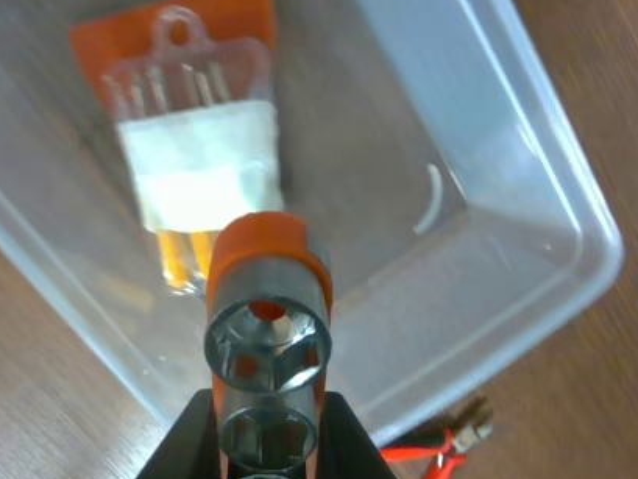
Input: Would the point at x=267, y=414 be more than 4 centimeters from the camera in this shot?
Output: yes
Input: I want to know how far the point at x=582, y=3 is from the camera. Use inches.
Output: 11.2 inches
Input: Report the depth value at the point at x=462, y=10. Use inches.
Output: 7.2 inches
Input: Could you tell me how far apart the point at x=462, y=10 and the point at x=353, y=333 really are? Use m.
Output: 0.188 meters
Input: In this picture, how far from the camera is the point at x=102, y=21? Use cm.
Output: 23.1 centimeters
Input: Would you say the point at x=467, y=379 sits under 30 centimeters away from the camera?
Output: yes
